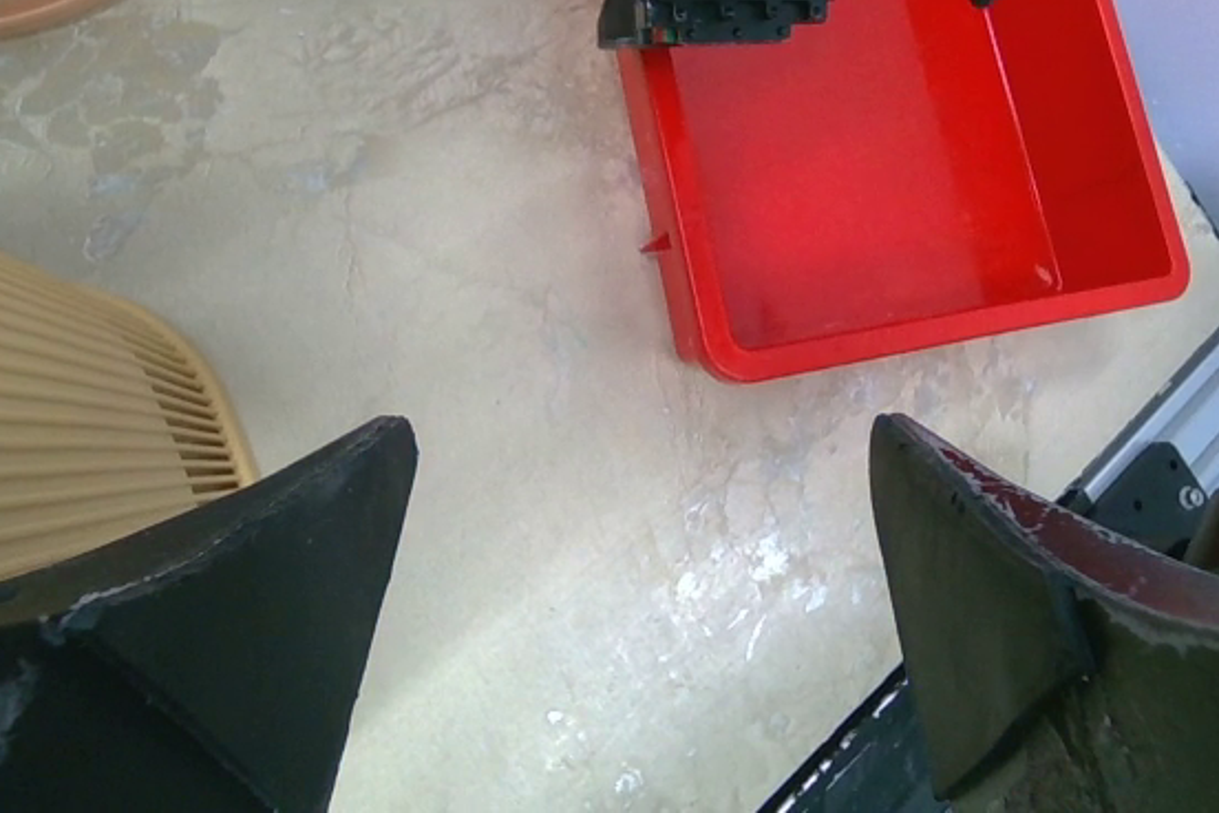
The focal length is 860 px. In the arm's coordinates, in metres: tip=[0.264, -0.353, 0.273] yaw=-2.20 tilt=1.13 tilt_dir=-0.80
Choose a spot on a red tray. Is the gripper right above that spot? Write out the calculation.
Red tray: pixel (924, 173)
Spot straight below the gripper: (465, 489)
Error right in the image ≈ 0.251 m
Error up in the image ≈ 0.184 m
Image right, in the arm's axes = (cos(yaw), sin(yaw)) = (cos(-2.20), sin(-2.20)) = (-0.589, -0.808)
Image up, in the arm's axes = (-sin(yaw), cos(yaw)) = (0.808, -0.589)
Move = error right × image right + error up × image up = 0.251 × (-0.589, -0.808) + 0.184 × (0.808, -0.589) = (0.001, -0.311) m
New position = tip + move = (0.264, -0.353) + (0.001, -0.311) = (0.265, -0.664) m
Length of the move = √(0.001² + (-0.311)²) = 0.311 m
Lined up (within 0.02 m)? 0.311 ≥ 0.02, so no
